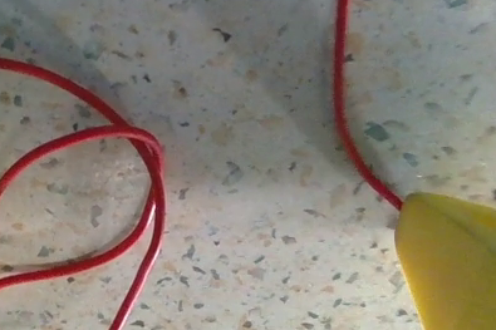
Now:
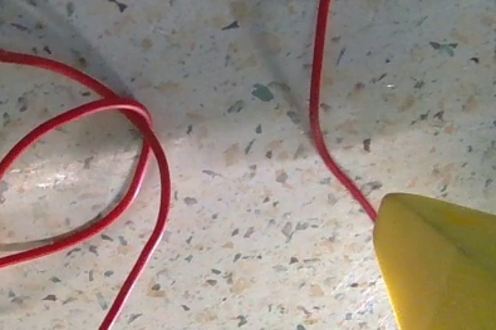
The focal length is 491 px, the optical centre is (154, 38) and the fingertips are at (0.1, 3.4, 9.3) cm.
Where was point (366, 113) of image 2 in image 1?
out of view
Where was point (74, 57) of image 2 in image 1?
[174, 87]
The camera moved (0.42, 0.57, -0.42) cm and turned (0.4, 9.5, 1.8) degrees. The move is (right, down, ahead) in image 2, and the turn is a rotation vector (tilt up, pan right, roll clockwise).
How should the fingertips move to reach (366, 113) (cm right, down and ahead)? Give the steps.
Match in image 1: out of view, so can't triangulate
Depth by eye ≈ 10.4 cm
Right of the camera = (x - centre x) * depth / focal length = (366 - 154) * 10.4 / 491 = 4.5 cm
Down from the camera = (y - centre y) * depth / focal length = (113 - 38) * 10.4 / 491 = 1.6 cm
Offset = (right, down, depth) - fingertips = (4.5, 1.6, 10.4) - (0.1, 3.4, 9.3) = (4.4, -1.8, 1.1) cm
Is that point where the fingertips would close? no
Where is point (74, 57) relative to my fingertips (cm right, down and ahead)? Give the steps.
Match in image 1: (174, 87)
Lens distortion: small
Without the rotation = (174, 87) rotated by (-0.4, -9.5, -1.8) degrees = (94, 91)
Shift in y = 91 - 57 = 34 px
Pixels from centre = 91 - 38 = 53 px
Depth = (focal length * move down - pixels from centre * move ahead) / shift = (491 * 0.57 - 53 * (-0.42)) / 34 = (279.87 - (-22.26)) / 34 = 302.13 / 34 = 8.9 cm
Right of the camera = (x - centre x) * depth / focal length = (74 - 154) * 8.9 / 491 = -1.5 cm
Down from the camera = (y - centre y) * depth / focal length = (57 - 38) * 8.9 / 491 = 0.3 cm
Offset = (right, down, depth) - fingertips = (-1.5, 0.3, 8.9) - (0.1, 3.4, 9.3) = (-1.6, -3.1, -0.4) cm
Is that point where the fingertips would close? no
